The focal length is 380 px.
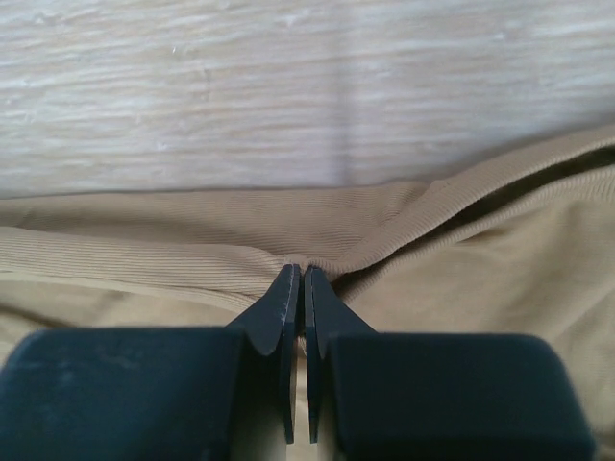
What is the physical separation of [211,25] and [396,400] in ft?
0.73

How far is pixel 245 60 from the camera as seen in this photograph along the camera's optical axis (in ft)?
0.67

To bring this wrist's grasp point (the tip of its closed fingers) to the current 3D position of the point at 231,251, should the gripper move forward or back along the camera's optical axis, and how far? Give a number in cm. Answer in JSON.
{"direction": "forward", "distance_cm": 3.3}

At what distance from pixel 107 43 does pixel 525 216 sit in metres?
0.25

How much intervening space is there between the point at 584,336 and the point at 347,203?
140 mm

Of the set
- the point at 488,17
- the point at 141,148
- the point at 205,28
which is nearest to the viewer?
the point at 488,17

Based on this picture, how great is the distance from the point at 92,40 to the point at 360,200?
0.615 ft

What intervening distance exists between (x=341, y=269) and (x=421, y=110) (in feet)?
0.30

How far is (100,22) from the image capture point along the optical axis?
0.22 metres

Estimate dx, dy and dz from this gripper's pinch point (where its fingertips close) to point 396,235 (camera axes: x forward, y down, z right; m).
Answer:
(0.014, -0.015, 0.041)

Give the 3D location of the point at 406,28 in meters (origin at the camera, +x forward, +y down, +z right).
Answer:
(0.182, -0.098, 0.048)

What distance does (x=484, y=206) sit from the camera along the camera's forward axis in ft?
0.57

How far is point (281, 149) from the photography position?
0.692 ft

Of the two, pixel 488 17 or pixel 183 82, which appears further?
pixel 183 82

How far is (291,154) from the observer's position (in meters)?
0.21

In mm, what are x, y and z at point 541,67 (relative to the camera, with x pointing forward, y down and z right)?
(172, -75, 107)

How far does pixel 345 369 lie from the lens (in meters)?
0.03

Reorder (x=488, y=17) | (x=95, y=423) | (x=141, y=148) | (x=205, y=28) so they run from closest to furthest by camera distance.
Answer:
1. (x=95, y=423)
2. (x=488, y=17)
3. (x=205, y=28)
4. (x=141, y=148)

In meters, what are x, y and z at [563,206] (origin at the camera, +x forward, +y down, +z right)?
(0.177, -0.011, 0.121)

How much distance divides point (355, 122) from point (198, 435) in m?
0.19

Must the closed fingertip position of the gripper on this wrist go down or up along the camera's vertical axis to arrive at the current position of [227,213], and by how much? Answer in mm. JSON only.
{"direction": "up", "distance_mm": 27}

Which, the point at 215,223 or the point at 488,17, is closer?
the point at 488,17

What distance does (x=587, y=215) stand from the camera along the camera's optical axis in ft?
0.58

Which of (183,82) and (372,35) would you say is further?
(183,82)

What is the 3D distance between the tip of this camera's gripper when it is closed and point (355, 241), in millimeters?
48

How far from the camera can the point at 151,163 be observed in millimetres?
233

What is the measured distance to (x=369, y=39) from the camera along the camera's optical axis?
18.7 cm
